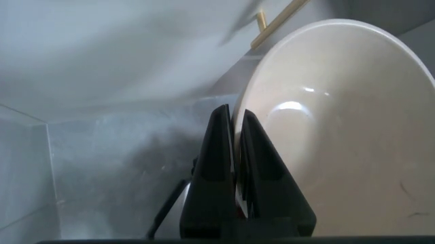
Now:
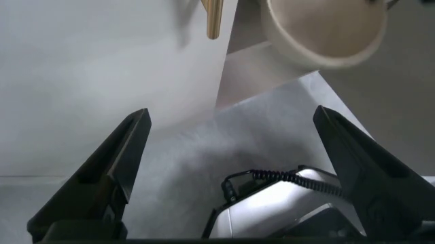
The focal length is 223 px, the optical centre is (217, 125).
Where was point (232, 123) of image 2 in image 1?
[206, 111]
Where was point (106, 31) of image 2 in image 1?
[190, 22]
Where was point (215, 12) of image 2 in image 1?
[267, 36]
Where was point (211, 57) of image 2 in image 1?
[231, 56]
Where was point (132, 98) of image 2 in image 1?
[159, 69]
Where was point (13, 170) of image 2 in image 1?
[17, 102]
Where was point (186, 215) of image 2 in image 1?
[147, 184]
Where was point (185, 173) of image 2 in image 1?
[154, 146]
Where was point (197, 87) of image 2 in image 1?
[205, 75]
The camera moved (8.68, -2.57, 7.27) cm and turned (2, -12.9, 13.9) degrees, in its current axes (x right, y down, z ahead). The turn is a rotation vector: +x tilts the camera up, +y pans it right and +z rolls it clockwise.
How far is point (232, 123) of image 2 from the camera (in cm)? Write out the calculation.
Match in image 1: (206, 111)
Lens distortion: small
With the camera's turn undone = (206, 111) rotated by (-2, 12.9, -13.9) degrees = (254, 116)
Parallax in x = 254 - 232 = 22 px
Pixels from centre = 254 - 217 = 37 px
Depth = (focal length * move right - pixels from centre * move ahead) / parallax = (223 * 8.68 - 37 * 7.27) / 22 = (1935.64 - 268.99) / 22 = 1666.65 / 22 = 75.8 cm
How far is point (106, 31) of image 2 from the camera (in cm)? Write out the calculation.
Match in image 1: (190, 22)
Lens distortion: small
With the camera's turn undone = (190, 22) rotated by (-2, 12.9, -13.9) degrees = (218, 36)
Parallax in x = 218 - 106 = 112 px
Pixels from centre = 218 - 217 = 1 px
Depth = (focal length * move right - pixels from centre * move ahead) / parallax = (223 * 8.68 - 1 * 7.27) / 112 = (1935.64 - 7.27) / 112 = 1928.37 / 112 = 17.2 cm
